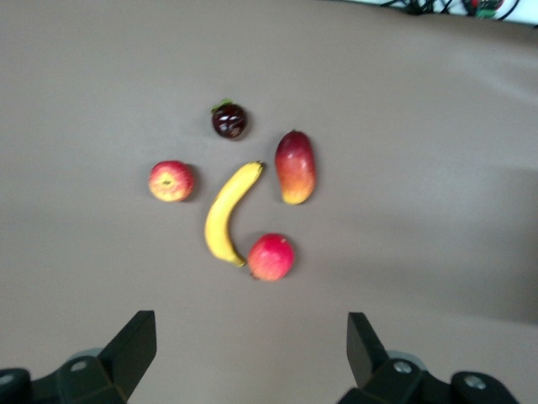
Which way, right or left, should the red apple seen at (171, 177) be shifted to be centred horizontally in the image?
right
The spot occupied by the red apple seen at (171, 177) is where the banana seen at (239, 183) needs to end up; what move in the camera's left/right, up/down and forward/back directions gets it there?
left by 11.2 cm, up by 0.8 cm, back by 2.0 cm
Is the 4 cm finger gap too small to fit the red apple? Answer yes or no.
yes
